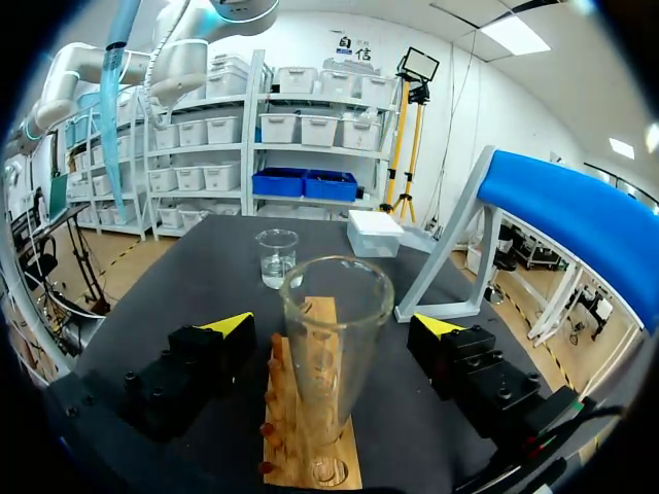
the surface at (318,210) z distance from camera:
2.10 m.
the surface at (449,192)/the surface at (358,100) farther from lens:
The surface at (449,192).
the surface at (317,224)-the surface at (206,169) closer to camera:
The surface at (317,224).
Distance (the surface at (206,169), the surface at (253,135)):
0.52 m.
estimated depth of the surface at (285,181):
1.62 m.
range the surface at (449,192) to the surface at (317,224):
2.33 m.
